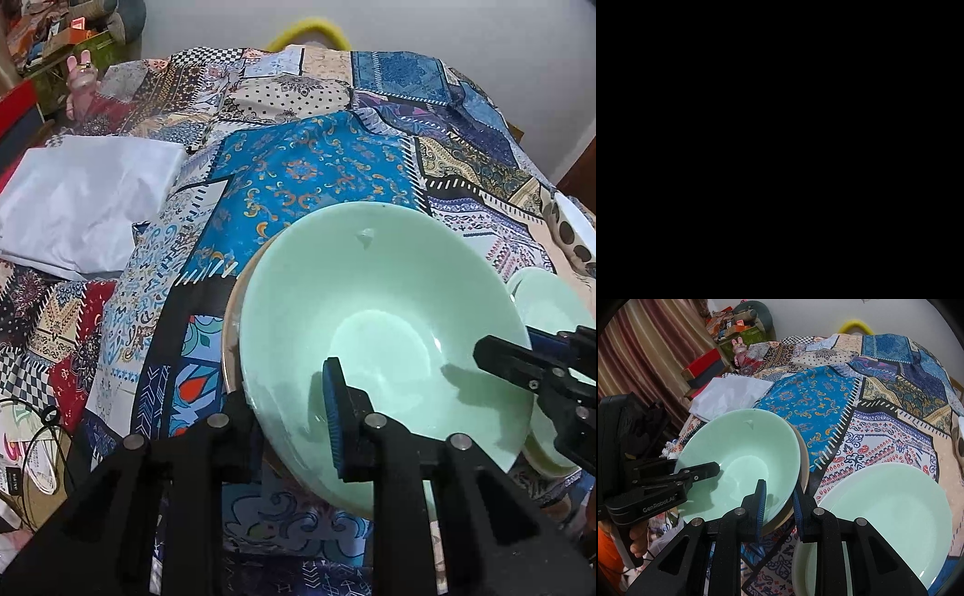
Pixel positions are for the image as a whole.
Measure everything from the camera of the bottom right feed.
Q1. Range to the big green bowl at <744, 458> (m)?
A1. Roughly 0.183 metres from the viewpoint.

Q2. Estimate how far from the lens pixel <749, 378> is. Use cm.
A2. I'd say 55.9 centimetres.

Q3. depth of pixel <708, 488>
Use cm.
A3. Estimated at 16.4 centimetres.

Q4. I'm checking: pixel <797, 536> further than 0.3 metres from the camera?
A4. no

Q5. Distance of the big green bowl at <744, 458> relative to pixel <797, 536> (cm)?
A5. The distance is about 11.7 centimetres.

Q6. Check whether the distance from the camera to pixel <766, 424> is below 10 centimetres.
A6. no

